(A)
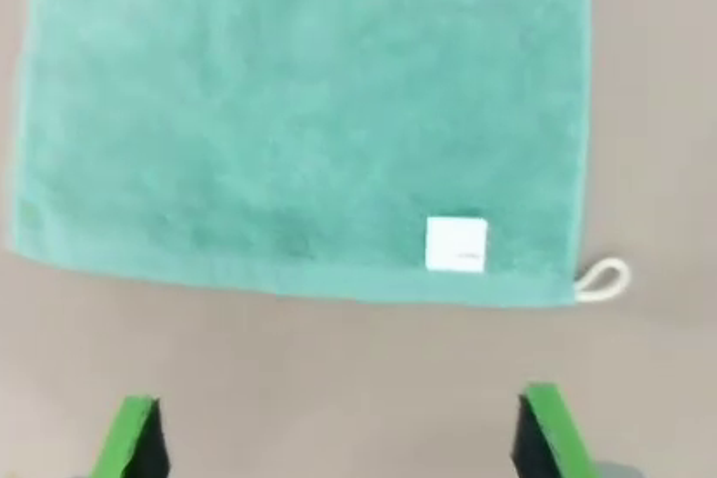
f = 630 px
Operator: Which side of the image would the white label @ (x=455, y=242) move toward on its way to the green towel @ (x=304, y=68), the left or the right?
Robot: Left
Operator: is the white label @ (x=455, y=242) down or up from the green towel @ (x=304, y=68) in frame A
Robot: Down
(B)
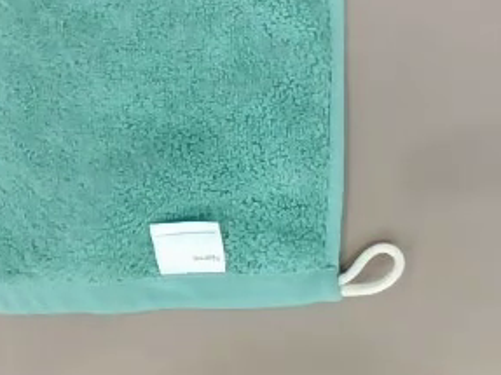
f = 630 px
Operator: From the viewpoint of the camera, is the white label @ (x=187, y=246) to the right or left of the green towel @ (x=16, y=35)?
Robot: Right
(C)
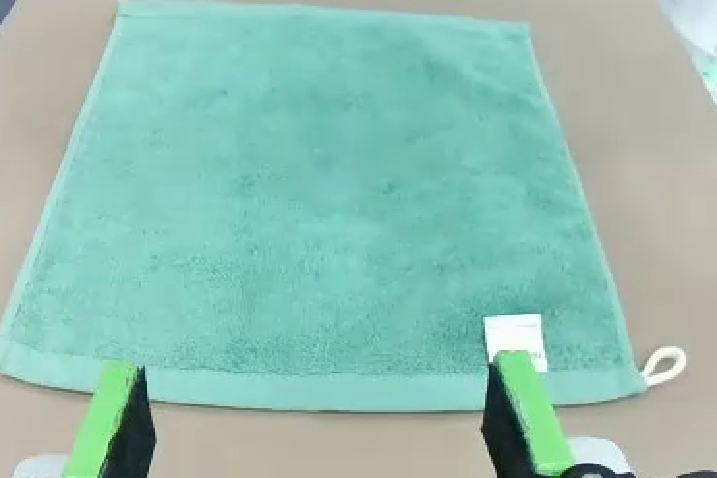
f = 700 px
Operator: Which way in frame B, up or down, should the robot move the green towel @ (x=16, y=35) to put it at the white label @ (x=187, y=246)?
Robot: Down
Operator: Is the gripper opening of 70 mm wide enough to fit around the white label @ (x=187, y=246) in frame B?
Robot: Yes
